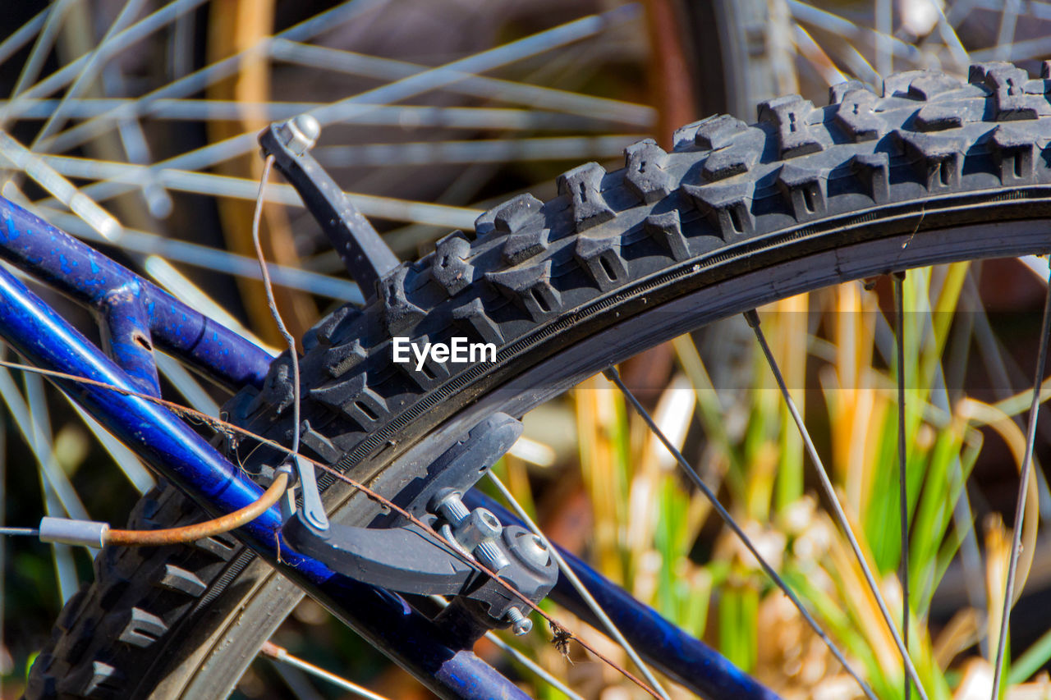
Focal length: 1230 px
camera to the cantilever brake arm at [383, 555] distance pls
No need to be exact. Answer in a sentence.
Seen from the camera, the cantilever brake arm at [383, 555] lies at a depth of 0.50 m.
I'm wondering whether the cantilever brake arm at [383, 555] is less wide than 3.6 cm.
yes
